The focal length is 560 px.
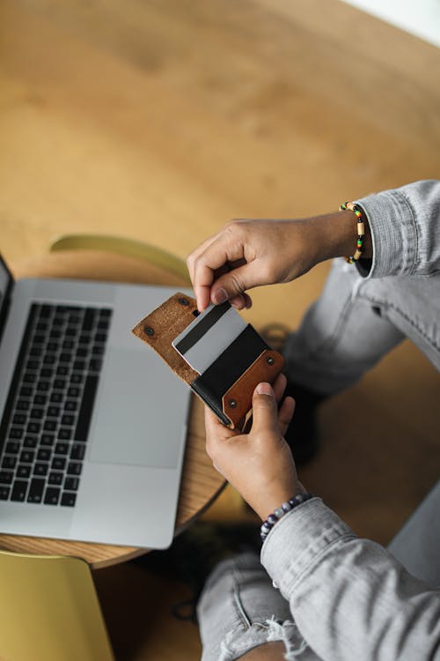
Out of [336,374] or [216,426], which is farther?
[336,374]

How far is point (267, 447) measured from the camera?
27.4 inches

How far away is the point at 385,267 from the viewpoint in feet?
2.70

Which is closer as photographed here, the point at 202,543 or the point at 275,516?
the point at 275,516

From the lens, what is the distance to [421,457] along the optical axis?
1.42m

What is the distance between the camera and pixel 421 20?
205cm

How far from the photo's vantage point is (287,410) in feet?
2.55

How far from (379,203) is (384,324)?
0.92 ft

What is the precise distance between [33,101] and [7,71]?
0.16 m

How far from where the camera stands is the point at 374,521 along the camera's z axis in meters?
1.33

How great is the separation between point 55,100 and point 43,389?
4.25 feet

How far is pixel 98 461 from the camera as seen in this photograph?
34.5 inches

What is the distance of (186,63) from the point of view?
6.33 feet

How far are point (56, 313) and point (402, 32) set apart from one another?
5.78 feet

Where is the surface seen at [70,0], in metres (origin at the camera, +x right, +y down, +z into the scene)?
(-0.55, -1.21, 2.06)

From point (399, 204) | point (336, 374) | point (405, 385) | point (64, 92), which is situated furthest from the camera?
point (64, 92)

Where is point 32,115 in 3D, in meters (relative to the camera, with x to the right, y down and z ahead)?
(-0.61, -0.70, 1.84)

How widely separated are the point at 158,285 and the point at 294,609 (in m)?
0.62

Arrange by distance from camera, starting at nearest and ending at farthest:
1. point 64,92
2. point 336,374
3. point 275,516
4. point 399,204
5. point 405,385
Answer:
point 275,516 < point 399,204 < point 336,374 < point 405,385 < point 64,92

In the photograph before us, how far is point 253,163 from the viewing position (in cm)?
179

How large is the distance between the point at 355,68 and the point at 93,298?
146cm

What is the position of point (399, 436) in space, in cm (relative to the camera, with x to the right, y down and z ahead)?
(46, 27, 145)

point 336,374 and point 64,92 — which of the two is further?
point 64,92
